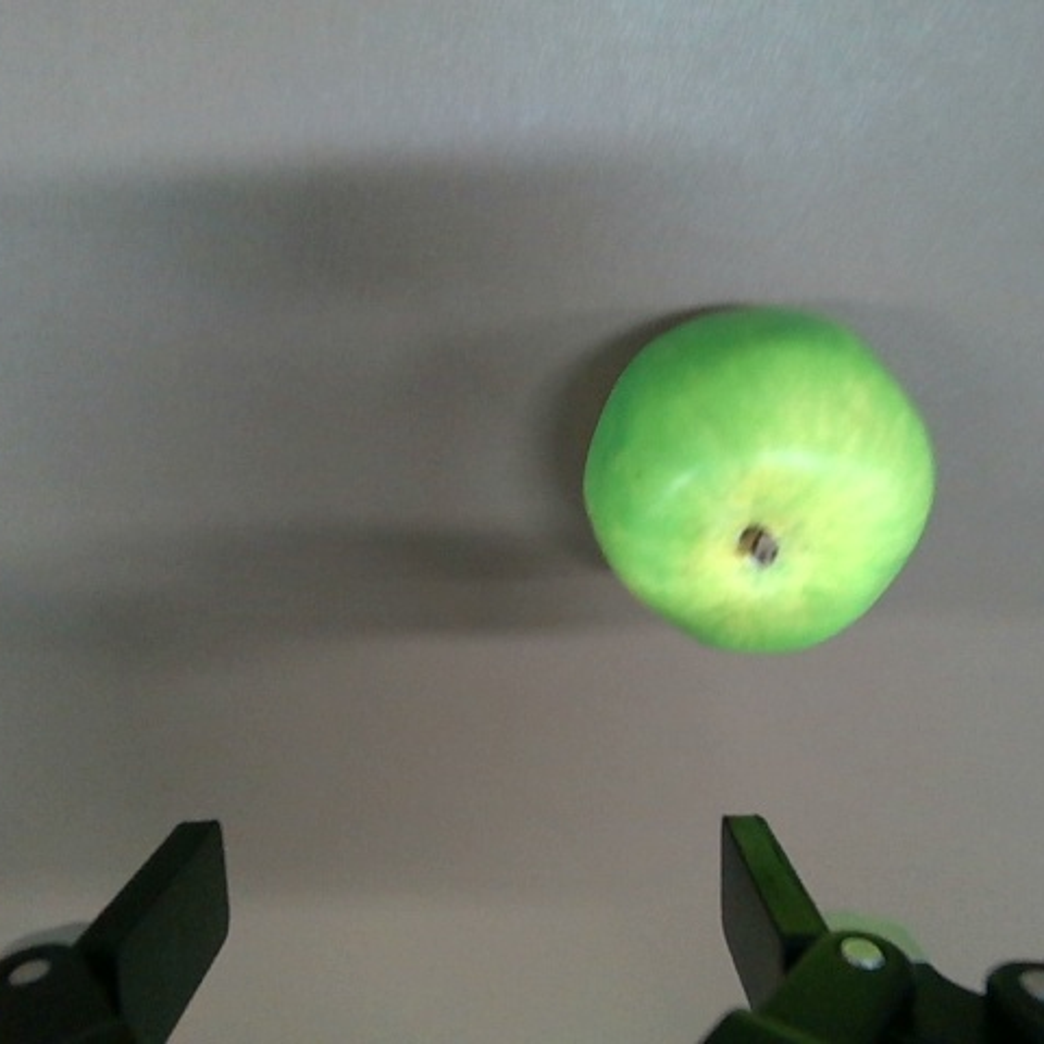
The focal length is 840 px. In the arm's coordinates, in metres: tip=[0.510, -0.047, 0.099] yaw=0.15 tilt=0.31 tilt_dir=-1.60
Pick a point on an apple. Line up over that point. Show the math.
Apple: pixel (757, 479)
Spot straight below the gripper: (509, 580)
Error right in the picture ≈ 0.055 m
Error up in the picture ≈ 0.059 m
Picture right, in the arm's axes = (cos(yaw), sin(yaw)) = (cos(0.15), sin(0.15)) = (0.989, 0.149)
Picture up, in the arm's axes = (-sin(yaw), cos(yaw)) = (-0.149, 0.989)
Move = error right * picture right + error up * picture up = 0.055 * (0.989, 0.149) + 0.059 * (-0.149, 0.989) = (0.046, 0.067) m
New position = tip + move = (0.510, -0.047) + (0.046, 0.067) = (0.556, 0.020) m
Length of the move = sqrt(0.046^2 + 0.067^2) = 0.081 m
Lined up to begin with (within 0.02 m)? 0.081 >= 0.02, so no
